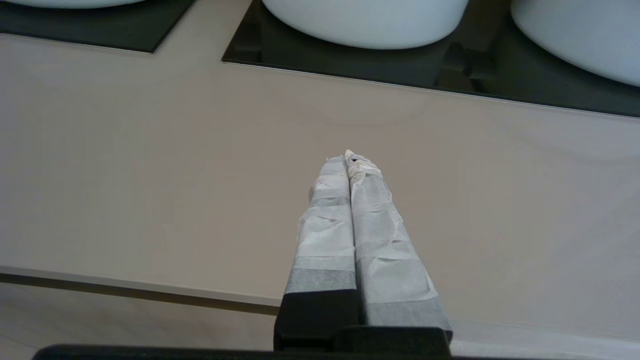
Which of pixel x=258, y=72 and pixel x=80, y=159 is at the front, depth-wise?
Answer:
It looks like pixel x=80, y=159 is nearer.
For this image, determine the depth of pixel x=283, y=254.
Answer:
I'd estimate 25 cm.
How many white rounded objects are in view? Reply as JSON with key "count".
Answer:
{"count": 3}
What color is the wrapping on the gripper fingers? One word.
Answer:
White
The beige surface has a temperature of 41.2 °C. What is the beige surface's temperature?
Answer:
41.2 °C
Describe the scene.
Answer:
A gripper with pale, tape-wrapped fingers points over a mostly bare beige surface. Along the top edge, white rounded objects sit on flat black pieces, partly cut off by the frame.
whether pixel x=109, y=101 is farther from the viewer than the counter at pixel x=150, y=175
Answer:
Yes
